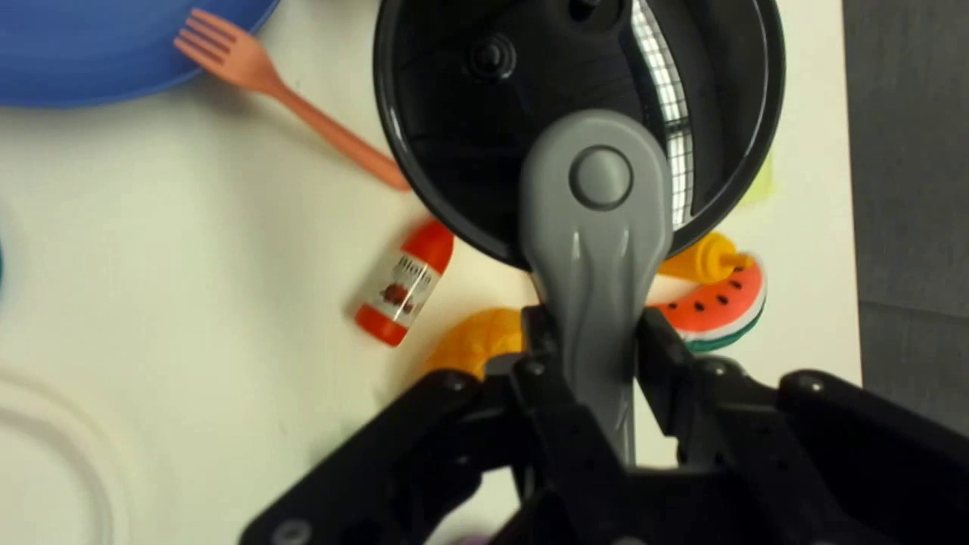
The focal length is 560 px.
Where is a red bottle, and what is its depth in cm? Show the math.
Position in the image: (406, 279)
Endpoints: (391, 270), (430, 294)
Apparent size = sqrt((430 - 391)**2 + (294 - 270)**2) = 46 px
Actual size ~ 2.8 cm
Distance from the camera = focal length * actual size / apparent size = 560 * 2.8 / 46 = 34.1 cm
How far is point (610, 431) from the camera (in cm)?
16.1
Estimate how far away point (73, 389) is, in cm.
29.1
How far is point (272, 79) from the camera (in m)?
0.289
